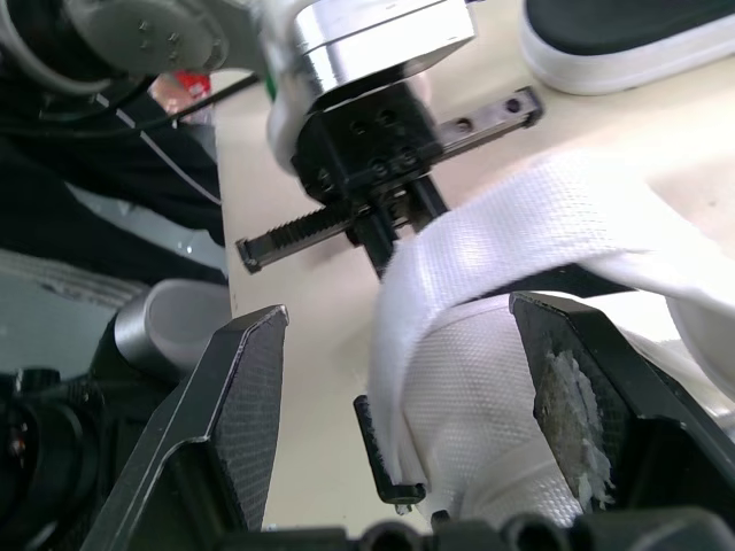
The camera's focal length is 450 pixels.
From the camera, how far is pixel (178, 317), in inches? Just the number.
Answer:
14.1
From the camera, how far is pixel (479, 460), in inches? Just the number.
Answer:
3.9
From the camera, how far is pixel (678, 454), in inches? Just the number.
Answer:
2.3
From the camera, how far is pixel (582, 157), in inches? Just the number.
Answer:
3.6
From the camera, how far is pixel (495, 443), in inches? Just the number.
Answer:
3.9
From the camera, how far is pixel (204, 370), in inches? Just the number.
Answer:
2.8
